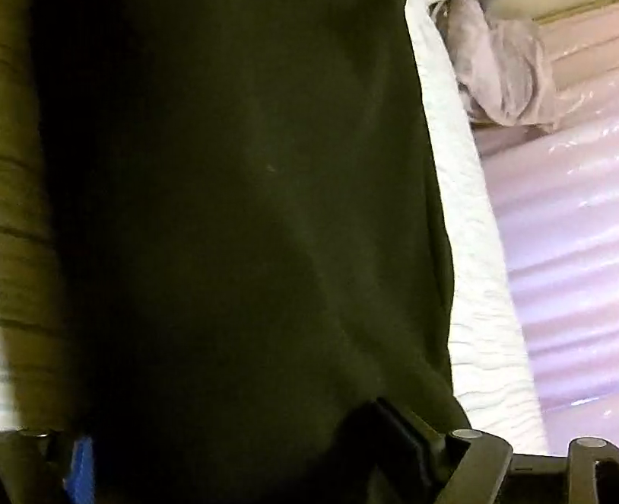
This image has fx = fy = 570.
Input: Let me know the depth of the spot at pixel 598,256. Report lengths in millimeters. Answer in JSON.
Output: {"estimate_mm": 1738}
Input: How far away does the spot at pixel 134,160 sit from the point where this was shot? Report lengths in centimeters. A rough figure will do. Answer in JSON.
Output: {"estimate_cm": 10}
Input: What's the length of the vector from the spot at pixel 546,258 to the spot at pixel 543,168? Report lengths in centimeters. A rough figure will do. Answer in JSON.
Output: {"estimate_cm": 33}
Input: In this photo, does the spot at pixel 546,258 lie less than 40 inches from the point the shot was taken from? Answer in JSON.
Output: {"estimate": false}
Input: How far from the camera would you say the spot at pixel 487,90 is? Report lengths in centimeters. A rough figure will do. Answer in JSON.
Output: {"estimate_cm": 184}
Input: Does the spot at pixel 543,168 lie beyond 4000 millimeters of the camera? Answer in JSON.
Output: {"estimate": false}
